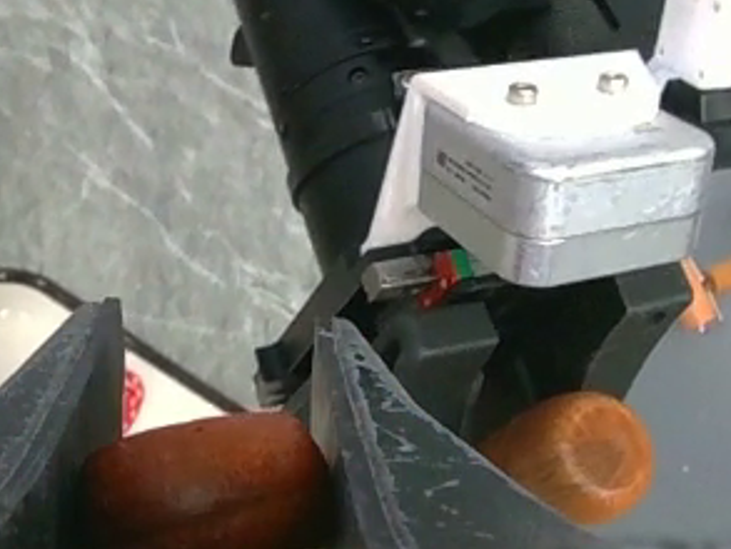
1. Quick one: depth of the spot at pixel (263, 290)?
Depth: 68.1 cm.
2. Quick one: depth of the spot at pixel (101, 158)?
Depth: 66.6 cm.
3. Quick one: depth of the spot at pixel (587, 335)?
Depth: 26.4 cm.
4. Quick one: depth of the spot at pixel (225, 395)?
Depth: 62.3 cm.
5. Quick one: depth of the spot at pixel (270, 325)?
Depth: 67.3 cm.
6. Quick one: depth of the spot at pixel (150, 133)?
Depth: 69.2 cm.
